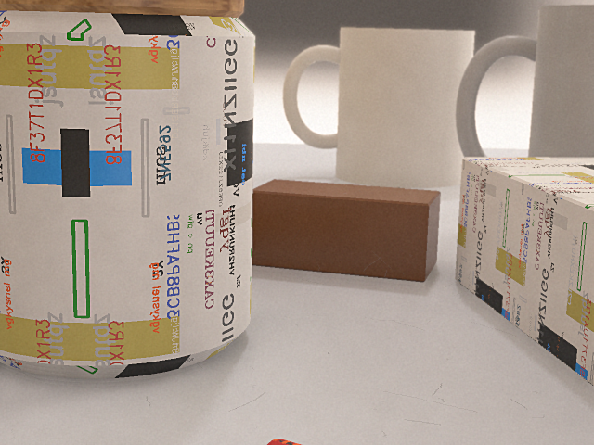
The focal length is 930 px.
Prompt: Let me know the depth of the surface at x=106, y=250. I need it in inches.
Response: Around 9.7 in

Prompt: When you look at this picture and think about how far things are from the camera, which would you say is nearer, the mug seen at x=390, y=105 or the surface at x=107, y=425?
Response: The surface at x=107, y=425

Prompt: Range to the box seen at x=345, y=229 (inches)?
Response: Around 14.6 in

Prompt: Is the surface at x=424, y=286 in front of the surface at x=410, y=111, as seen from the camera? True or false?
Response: True

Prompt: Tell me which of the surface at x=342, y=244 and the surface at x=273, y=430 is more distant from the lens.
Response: The surface at x=342, y=244

